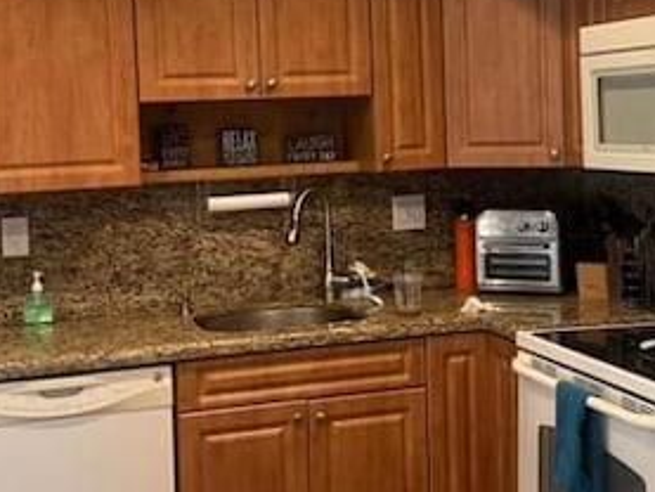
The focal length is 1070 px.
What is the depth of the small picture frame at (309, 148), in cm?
340.0
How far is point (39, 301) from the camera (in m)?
3.107
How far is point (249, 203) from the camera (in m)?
3.311
